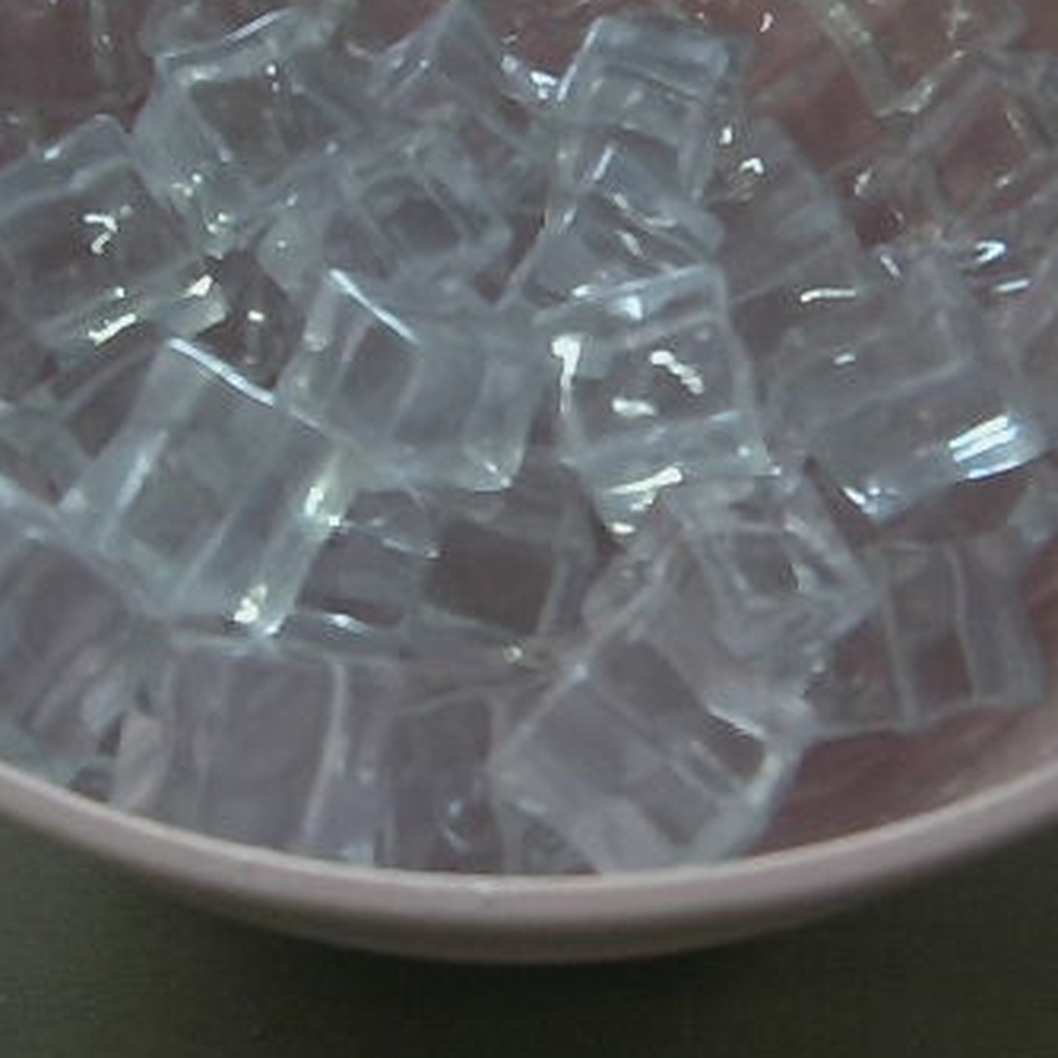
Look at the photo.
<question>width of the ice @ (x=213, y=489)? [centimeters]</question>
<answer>2.5 centimeters.</answer>
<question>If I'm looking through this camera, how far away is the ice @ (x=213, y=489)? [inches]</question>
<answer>6.4 inches.</answer>
